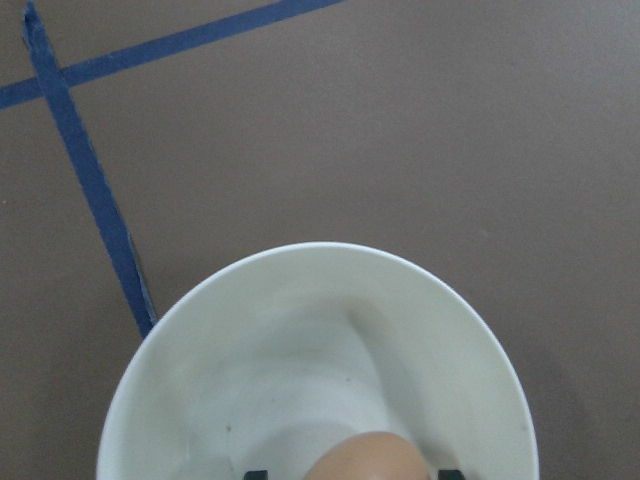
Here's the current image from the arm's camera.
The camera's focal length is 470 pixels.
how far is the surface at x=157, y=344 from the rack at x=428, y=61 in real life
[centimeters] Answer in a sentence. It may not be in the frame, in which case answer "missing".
missing
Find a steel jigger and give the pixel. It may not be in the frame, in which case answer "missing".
missing
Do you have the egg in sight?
Yes
